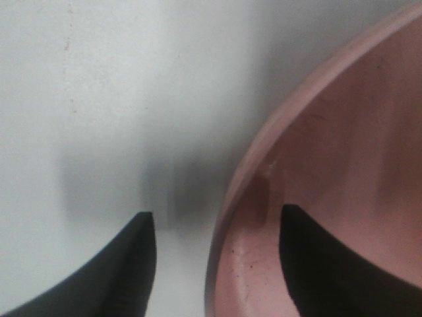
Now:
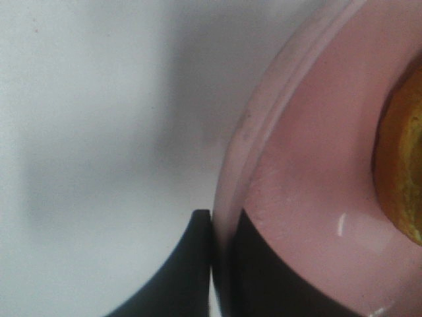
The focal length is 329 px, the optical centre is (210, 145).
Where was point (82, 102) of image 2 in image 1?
[121, 184]
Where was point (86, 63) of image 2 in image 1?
[123, 145]
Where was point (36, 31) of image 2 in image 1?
[72, 119]
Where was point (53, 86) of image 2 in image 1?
[92, 171]
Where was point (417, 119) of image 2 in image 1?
out of view
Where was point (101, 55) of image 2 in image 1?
[138, 136]
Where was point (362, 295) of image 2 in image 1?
out of view
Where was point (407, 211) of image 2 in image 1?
out of view
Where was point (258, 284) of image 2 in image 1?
on the gripper
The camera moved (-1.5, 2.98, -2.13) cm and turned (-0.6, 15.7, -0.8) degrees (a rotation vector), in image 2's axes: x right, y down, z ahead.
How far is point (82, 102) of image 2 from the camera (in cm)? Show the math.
In image 1: (121, 184)
Lens distortion: small
Without the rotation = (121, 184) rotated by (0.6, -15.7, 0.8) degrees = (13, 183)
Parallax in y = 183 - 102 = 81 px
Pixels from centre = 183 - 145 = 38 px
Depth = (focal length × move down - pixels from centre × move ahead) / parallax = (329 × 2.98 - 38 × (-2.13)) / 81 = (980.42 - (-80.94)) / 81 = 1061.36 / 81 = 13.1 cm
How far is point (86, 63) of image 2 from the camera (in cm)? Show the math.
In image 1: (123, 145)
Lens distortion: small
Without the rotation = (123, 145) rotated by (0.6, -15.7, 0.8) degrees = (16, 139)
Parallax in y = 139 - 63 = 76 px
Pixels from centre = 139 - 145 = -6 px
Depth = (focal length × move down - pixels from centre × move ahead) / parallax = (329 × 2.98 - (-6) × (-2.13)) / 76 = (980.42 - 12.78) / 76 = 967.64 / 76 = 12.7 cm
